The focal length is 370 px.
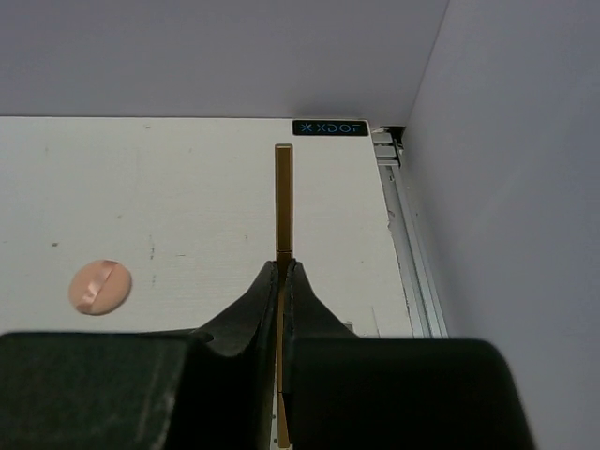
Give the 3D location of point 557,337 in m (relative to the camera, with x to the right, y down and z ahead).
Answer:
(0.183, 0.076, 0.259)

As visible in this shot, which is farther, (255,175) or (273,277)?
(255,175)

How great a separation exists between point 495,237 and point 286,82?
330 millimetres

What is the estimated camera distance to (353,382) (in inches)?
1.23

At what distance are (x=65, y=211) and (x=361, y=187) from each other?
1.200 ft

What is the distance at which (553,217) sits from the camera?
26.2cm

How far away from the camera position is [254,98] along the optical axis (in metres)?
0.52

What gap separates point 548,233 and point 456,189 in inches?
5.73

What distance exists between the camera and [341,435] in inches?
1.14

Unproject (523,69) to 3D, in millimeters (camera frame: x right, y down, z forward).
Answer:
(180, -130, 293)

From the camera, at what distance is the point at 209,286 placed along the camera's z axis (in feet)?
1.28

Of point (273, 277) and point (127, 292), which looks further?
point (127, 292)

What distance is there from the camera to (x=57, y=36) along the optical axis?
1.423 feet

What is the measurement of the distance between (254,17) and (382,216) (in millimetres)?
279

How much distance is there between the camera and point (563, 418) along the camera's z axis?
9.97 inches

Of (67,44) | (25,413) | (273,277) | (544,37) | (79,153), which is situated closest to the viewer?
(25,413)

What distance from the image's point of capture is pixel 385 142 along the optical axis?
0.55 metres
